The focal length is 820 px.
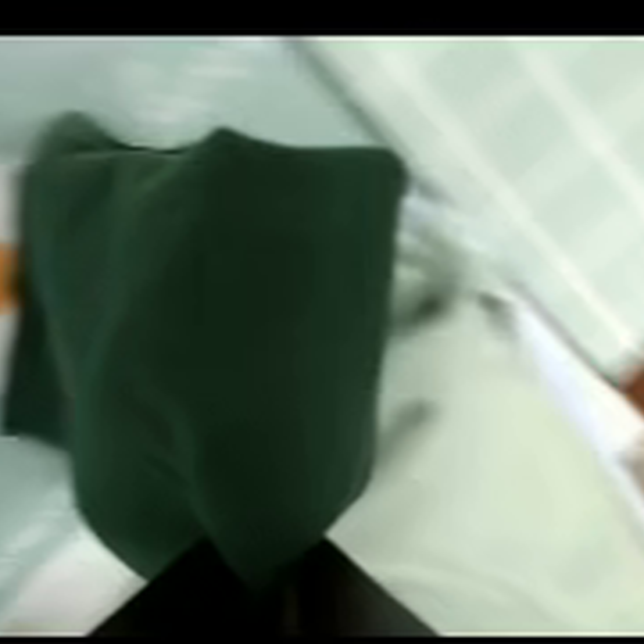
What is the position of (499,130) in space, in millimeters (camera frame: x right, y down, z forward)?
(101, -109, 491)

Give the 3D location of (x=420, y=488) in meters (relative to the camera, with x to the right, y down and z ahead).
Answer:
(0.062, 0.104, 0.515)

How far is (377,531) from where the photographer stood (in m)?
0.515

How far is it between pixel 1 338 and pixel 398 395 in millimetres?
234

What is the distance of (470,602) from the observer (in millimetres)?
535

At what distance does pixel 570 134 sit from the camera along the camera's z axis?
1.640 ft

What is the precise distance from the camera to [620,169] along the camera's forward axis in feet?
1.670

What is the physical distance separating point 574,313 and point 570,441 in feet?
0.271

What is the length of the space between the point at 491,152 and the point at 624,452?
211 millimetres

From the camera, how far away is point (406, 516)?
20.32 inches

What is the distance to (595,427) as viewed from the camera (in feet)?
1.750

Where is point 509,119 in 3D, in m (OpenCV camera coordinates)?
(0.107, -0.115, 0.491)

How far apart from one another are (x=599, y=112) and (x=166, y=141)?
251 millimetres

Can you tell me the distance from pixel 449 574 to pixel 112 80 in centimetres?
36.2

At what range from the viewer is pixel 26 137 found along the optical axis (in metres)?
0.430

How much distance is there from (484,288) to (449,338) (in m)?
0.036

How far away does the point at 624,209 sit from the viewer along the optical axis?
513 millimetres

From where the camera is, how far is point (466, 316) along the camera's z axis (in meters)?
0.503
